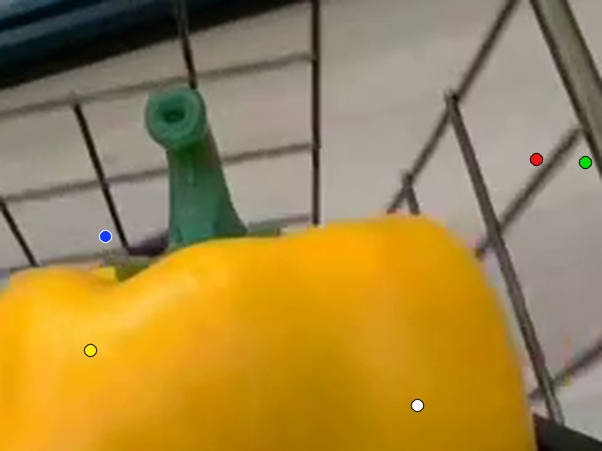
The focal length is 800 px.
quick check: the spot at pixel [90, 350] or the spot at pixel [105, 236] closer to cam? spot at pixel [90, 350]
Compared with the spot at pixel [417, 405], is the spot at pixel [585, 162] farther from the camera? yes
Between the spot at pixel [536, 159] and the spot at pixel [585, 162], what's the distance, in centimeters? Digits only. 1.4
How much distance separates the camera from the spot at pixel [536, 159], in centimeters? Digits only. 27.0
